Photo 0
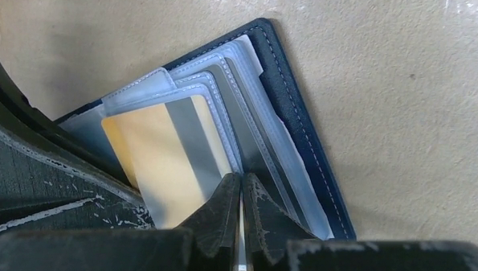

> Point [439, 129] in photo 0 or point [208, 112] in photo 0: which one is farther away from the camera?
Point [208, 112] in photo 0.
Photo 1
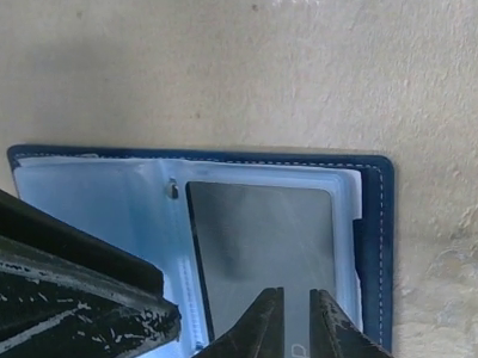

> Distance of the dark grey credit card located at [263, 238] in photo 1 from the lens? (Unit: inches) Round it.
7 in.
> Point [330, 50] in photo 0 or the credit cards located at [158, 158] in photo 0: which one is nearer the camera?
Point [330, 50] in photo 0.
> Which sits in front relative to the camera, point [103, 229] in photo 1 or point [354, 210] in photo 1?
Point [354, 210] in photo 1.
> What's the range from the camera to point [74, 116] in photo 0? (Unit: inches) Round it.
7 in.
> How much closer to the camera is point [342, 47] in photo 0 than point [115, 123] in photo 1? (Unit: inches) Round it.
3 in.
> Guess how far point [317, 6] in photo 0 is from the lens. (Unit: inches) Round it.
5 in.
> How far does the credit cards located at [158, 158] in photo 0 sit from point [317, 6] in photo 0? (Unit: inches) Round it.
4 in.
